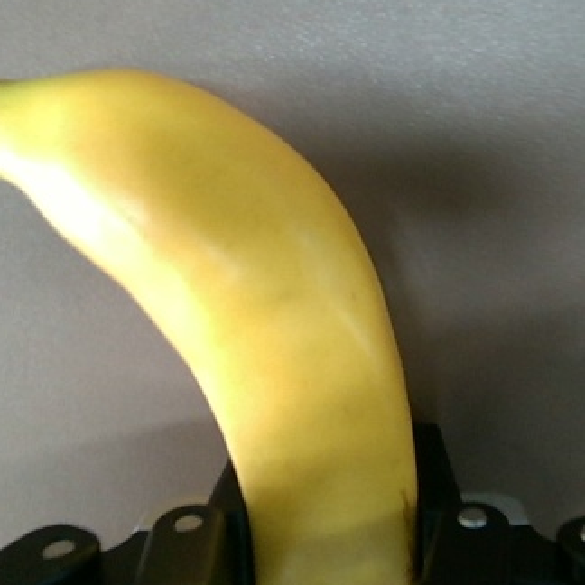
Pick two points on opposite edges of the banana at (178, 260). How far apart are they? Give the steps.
Physical span ≈ 10.3 cm
Edges: (37, 80), (411, 557)
Span in pixels = √((411 − 37)² + (557 − 80)²) = 606 px
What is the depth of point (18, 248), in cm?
15.6
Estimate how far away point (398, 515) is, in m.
0.119
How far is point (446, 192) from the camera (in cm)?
14.8
